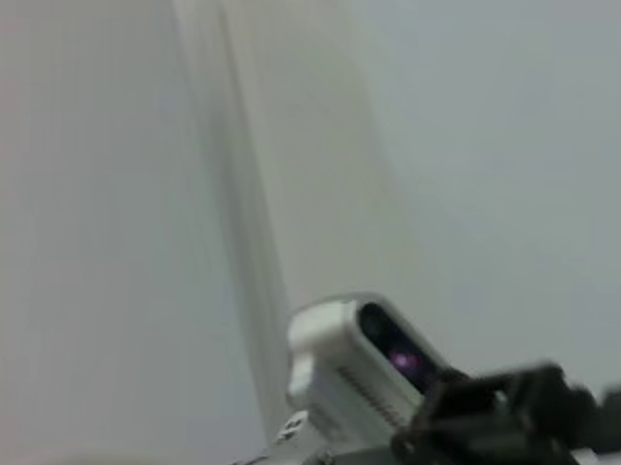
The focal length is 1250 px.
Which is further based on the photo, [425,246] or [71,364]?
[71,364]

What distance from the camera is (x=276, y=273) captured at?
54.25 inches

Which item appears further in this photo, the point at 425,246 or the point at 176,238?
the point at 176,238

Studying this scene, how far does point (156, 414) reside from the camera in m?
1.396

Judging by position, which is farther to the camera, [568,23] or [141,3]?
[141,3]

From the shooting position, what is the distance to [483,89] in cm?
96.3

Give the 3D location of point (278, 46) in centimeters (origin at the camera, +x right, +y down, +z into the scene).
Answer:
(-3.3, -19.3, 130.7)

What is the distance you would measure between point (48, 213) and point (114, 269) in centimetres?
9.8

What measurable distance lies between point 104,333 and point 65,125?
24.9cm

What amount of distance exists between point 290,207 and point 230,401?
240 mm

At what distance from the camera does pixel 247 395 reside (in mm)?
1409

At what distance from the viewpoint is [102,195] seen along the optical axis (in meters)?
1.457

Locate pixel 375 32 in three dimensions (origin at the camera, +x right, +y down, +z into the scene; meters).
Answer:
(0.058, -0.177, 1.109)

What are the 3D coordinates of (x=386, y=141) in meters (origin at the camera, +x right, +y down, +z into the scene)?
(0.067, -0.081, 1.115)

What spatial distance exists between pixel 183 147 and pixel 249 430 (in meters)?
0.338

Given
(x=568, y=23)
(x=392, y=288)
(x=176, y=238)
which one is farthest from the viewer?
(x=176, y=238)

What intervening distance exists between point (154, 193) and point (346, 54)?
0.382 metres

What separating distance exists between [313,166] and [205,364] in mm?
291

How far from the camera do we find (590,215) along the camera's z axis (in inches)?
33.81

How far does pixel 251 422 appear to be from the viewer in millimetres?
1402

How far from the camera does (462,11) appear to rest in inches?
38.51

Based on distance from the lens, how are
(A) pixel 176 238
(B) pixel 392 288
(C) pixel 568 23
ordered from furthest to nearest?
(A) pixel 176 238 > (B) pixel 392 288 > (C) pixel 568 23

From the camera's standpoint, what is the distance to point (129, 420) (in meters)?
1.393
